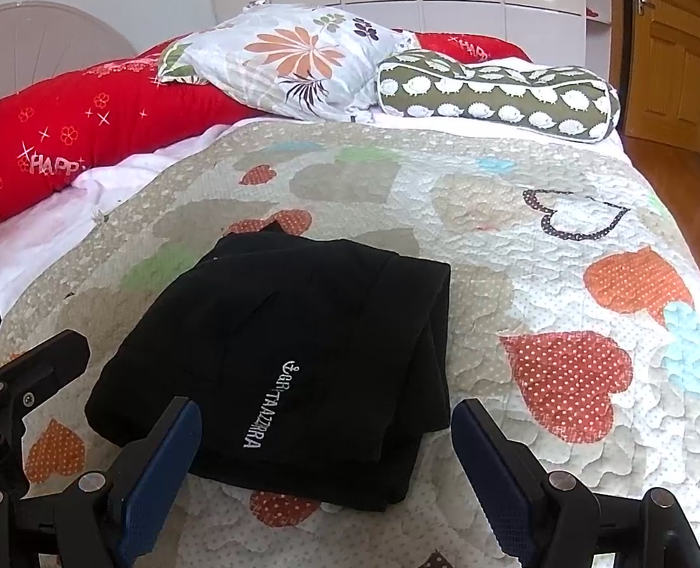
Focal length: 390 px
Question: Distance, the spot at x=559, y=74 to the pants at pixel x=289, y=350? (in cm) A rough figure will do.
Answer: 60

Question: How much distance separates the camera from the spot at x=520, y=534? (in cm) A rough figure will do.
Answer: 7

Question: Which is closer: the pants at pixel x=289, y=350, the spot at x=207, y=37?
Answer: pants at pixel x=289, y=350

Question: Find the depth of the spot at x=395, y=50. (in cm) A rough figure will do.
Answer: 76

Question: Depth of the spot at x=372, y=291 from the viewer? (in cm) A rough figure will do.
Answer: 24

